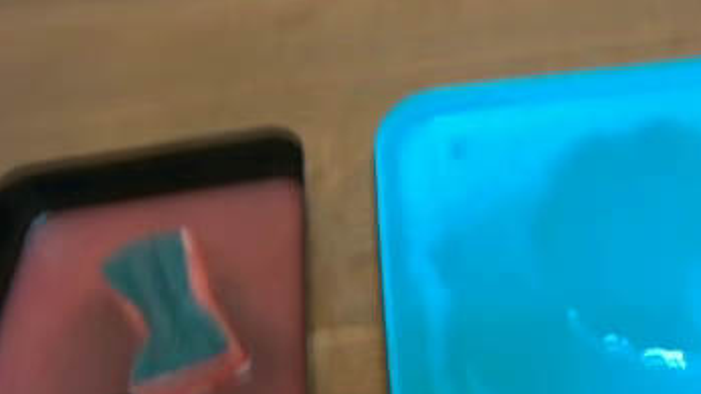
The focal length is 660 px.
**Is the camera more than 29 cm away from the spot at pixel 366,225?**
yes

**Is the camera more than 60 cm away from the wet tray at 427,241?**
no

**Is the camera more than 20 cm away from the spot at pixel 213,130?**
yes

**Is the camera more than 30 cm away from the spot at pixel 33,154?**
yes

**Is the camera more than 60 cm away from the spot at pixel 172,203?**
no

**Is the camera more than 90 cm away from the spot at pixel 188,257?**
no

